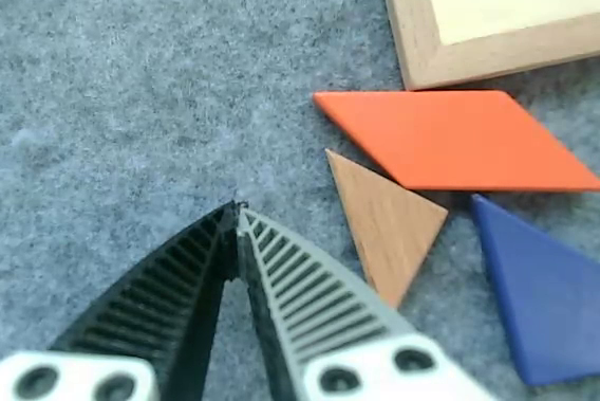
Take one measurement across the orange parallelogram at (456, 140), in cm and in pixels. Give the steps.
Actual size ≈ 2.5 cm
Endpoints: (456, 90), (456, 189)
Size in the image = 189 - 90 = 99 px
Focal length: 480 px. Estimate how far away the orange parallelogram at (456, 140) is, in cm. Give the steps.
Distance = focal length × actual size / size in the image = 480 × 2.5 / 99 = 12.1 cm
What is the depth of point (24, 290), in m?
0.140
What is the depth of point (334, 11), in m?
0.135
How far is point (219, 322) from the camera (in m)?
0.133
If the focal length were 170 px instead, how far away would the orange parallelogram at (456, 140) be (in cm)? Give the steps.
Distance = focal length × actual size / size in the image = 170 × 2.5 / 99 = 4.3 cm
